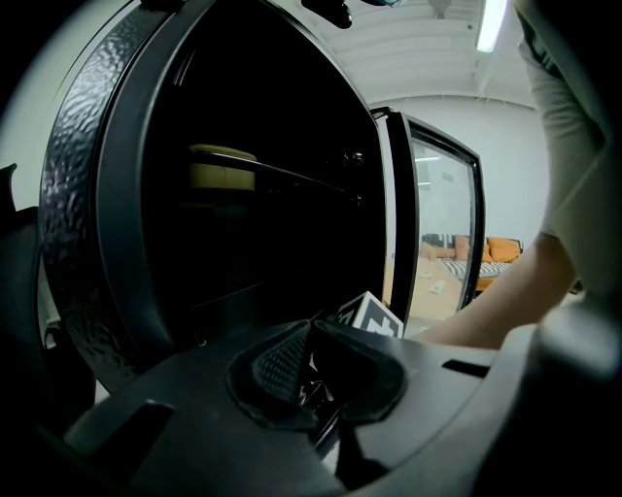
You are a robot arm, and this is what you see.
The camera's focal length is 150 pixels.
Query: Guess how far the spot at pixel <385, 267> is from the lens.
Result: Somewhere near 29.9 centimeters.
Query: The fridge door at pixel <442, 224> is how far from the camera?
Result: I'd estimate 32.1 centimeters.
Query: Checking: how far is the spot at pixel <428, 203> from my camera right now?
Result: 29.3 centimeters or so.
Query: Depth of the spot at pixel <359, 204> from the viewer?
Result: Depth: 30.2 centimeters.
